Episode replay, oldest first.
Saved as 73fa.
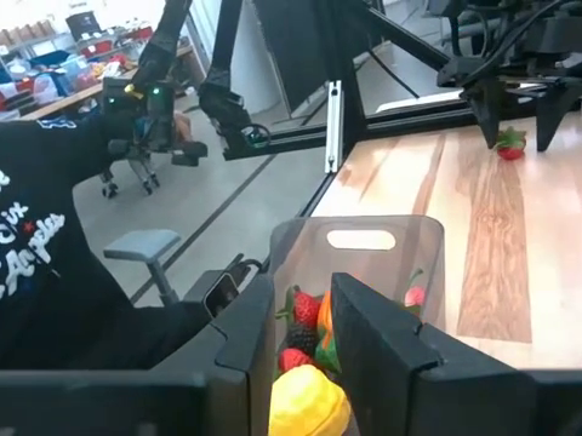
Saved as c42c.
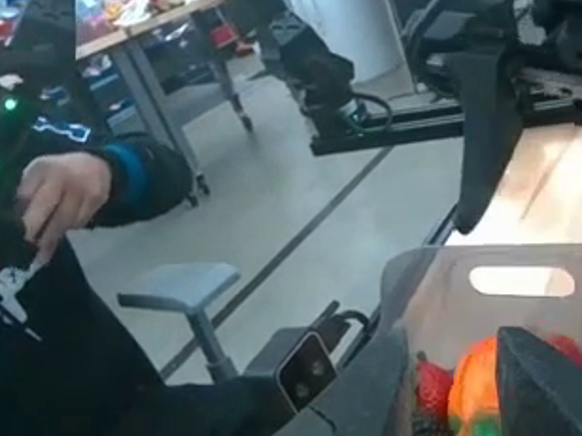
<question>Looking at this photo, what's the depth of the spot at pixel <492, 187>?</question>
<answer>26.2 cm.</answer>
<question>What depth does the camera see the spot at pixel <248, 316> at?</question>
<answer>226.0 cm.</answer>
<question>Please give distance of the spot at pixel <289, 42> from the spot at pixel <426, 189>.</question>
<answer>199.8 cm.</answer>
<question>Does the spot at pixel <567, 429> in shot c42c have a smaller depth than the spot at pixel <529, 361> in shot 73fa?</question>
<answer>Yes.</answer>
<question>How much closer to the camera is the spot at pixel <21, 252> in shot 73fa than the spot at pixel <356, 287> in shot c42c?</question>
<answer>143.9 cm.</answer>
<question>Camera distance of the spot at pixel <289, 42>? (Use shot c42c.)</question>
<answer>73.5 cm.</answer>
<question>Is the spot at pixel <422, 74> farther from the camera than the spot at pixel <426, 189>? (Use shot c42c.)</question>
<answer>No.</answer>
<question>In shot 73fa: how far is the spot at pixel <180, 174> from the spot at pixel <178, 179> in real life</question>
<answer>11.0 cm.</answer>
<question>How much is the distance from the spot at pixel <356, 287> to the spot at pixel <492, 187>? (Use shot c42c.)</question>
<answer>189.3 cm.</answer>
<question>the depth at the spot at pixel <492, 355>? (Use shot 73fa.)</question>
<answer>27.0 cm.</answer>
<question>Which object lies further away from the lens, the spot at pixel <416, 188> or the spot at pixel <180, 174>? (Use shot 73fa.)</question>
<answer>The spot at pixel <180, 174>.</answer>
